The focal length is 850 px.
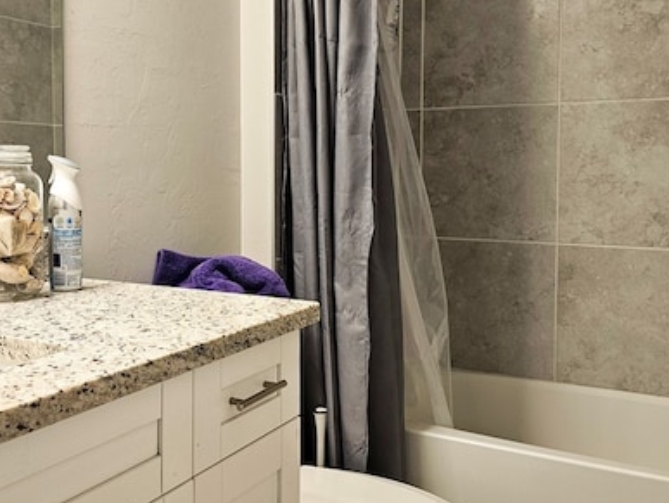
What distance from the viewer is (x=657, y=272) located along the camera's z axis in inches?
104

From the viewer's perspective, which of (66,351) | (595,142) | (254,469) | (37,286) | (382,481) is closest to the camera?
(66,351)

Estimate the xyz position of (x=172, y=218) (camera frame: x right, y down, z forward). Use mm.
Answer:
(-376, -76, 1959)

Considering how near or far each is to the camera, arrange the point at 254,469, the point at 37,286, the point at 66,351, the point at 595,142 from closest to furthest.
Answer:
the point at 66,351 < the point at 254,469 < the point at 37,286 < the point at 595,142

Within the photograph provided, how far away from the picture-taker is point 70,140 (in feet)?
5.61

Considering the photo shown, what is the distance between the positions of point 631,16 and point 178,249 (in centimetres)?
155

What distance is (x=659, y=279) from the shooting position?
264 cm

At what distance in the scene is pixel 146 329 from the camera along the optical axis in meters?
1.12

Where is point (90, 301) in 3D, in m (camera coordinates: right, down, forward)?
(-0.39, 0.08, 1.34)

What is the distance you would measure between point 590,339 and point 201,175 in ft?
4.53

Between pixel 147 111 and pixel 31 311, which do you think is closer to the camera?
pixel 31 311

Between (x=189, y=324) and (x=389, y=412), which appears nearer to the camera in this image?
(x=189, y=324)

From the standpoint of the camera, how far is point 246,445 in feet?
3.80

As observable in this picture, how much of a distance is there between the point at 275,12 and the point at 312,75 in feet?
0.70

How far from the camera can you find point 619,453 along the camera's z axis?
2.64 meters

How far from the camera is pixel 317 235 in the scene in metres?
2.11

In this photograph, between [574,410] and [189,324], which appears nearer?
[189,324]

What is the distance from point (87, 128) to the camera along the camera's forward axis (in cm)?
173

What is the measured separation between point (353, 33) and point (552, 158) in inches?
39.4

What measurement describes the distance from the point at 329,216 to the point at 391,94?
364 mm

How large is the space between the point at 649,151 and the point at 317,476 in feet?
4.77

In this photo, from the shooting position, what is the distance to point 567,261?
9.07 ft

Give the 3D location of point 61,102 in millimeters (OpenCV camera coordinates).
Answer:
(-545, -297, 1681)
